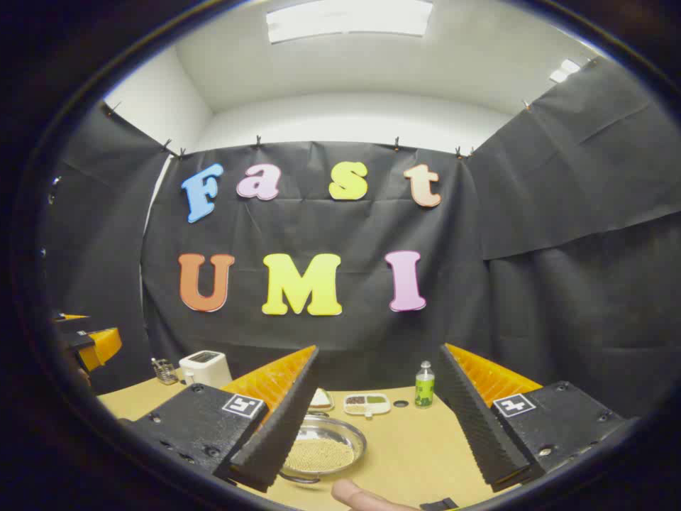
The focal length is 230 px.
Q: Farther one, the toaster seen at (205,367) or the spot at pixel (266,328)?
A: The spot at pixel (266,328)
Q: Farther one, the spot at pixel (328,271) or the green bottle seen at (424,383)?
A: The spot at pixel (328,271)
Q: Farther one, the small divided tray seen at (366,404) or the spot at pixel (200,333)?
A: The spot at pixel (200,333)
